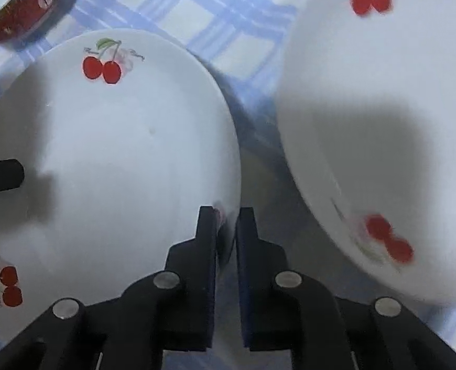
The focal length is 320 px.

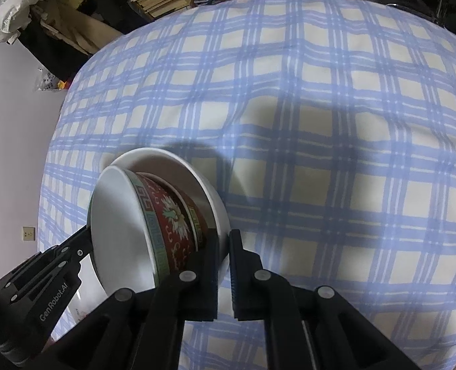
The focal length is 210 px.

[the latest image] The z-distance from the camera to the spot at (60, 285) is 8.2 cm.
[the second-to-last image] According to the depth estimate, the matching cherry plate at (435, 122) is 14.0 cm from the camera.
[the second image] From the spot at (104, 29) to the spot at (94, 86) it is 71.7 cm.
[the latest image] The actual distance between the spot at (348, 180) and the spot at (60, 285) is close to 21.0 cm.
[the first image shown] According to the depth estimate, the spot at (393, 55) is 14.9 cm from the camera.
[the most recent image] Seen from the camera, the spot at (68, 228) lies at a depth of 26.5 cm.
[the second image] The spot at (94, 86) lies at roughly 29.7 cm from the camera.
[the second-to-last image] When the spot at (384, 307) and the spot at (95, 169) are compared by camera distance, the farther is the spot at (95, 169).
